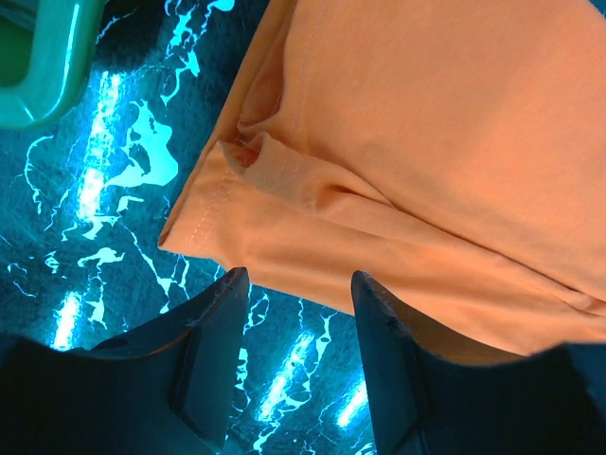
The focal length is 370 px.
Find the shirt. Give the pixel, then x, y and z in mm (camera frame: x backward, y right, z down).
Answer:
(426, 142), at (-194, 64, -46)

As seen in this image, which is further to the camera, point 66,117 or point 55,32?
point 66,117

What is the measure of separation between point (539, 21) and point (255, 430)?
328mm

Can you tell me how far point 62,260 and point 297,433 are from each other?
0.233 metres

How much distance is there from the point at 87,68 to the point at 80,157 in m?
0.080

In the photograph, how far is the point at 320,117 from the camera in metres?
0.173

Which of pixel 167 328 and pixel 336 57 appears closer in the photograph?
pixel 167 328

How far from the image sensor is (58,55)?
9.3cm

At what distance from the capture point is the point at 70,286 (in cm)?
19.8

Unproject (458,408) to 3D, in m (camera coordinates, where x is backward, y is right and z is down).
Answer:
(-0.054, 0.023, 0.026)

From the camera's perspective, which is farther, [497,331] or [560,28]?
[497,331]

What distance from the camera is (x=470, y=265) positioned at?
233 mm

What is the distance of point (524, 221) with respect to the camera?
235 millimetres

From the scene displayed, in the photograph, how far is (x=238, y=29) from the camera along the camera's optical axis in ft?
0.504

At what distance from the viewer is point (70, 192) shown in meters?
0.173

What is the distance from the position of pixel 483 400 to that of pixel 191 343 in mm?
56

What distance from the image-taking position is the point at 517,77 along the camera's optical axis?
18.6 cm

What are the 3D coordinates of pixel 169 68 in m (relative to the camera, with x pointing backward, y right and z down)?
(-0.155, -0.057, -0.069)
